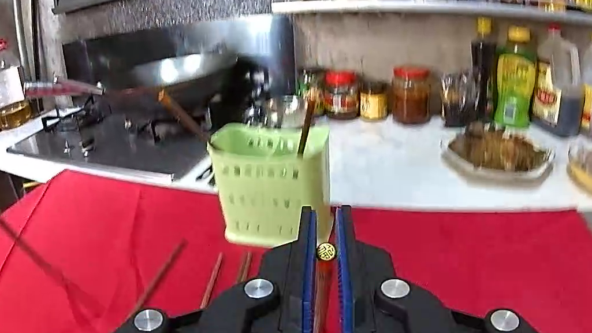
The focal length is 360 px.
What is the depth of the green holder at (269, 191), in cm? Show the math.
Real span ≈ 14.1 cm
Edge pixels: (215, 186), (328, 182)
Span in the image = √((328 - 215)² + (186 - 182)²) = 113 px
Distance = focal length × real span / span in the image = 360 × 14.1 / 113 = 44.9 cm
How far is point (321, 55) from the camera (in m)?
0.906
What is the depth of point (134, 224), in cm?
48.1
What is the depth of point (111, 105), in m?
0.683
